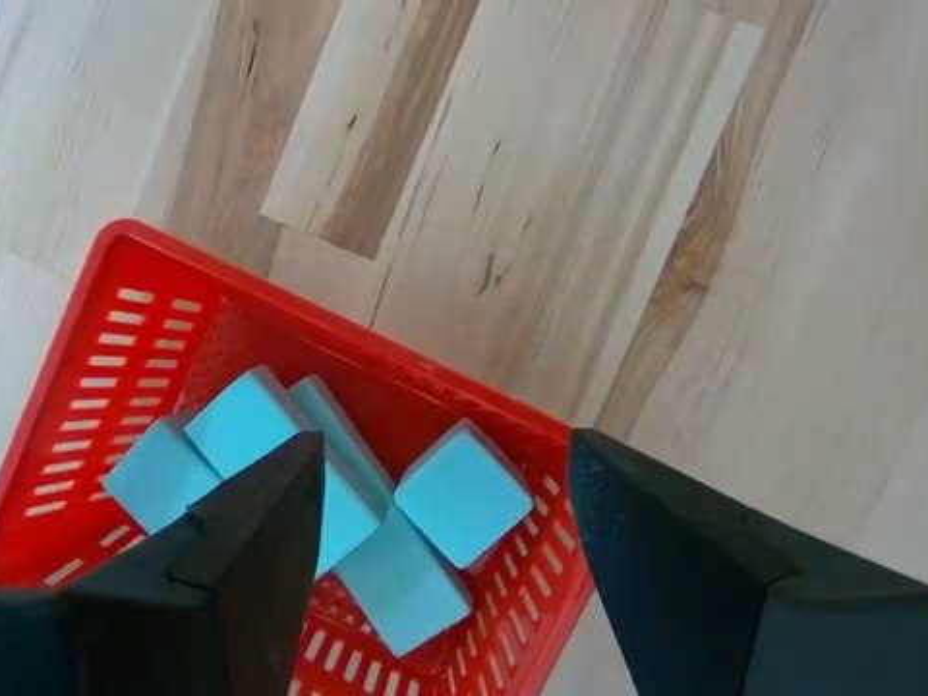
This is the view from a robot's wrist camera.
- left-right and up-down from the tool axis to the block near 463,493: 0.01 m right; 0.04 m down
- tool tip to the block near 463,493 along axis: 0.06 m
